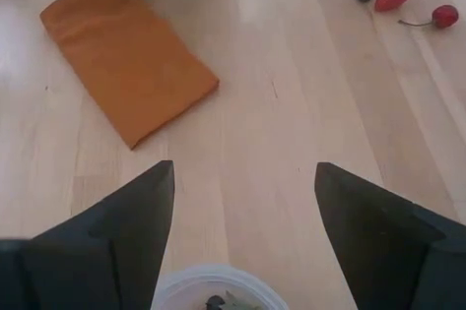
Input: Of the two upright gridlines in a rule-of-thirds overlay, which one, right or left, is closer to the red cherry located at (444, 16)?
Output: Right.
Input: Which side of the image, right or left, is farther from the red cherry located at (444, 16)?
Output: Left.
